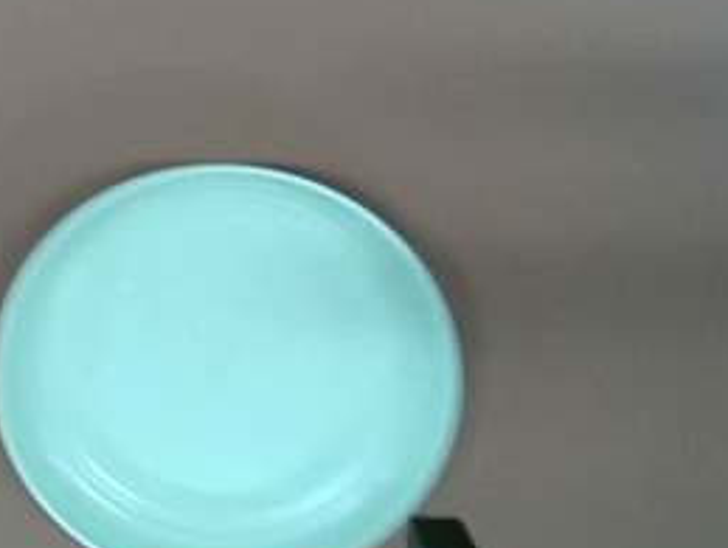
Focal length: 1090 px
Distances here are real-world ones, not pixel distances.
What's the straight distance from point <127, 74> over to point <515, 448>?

It's about 242 mm.

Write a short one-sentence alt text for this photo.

An empty mint-green plate rests on a plain grey-brown surface.

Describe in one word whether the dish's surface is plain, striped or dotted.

Plain

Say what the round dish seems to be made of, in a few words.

Glazed ceramic or glossy plastic

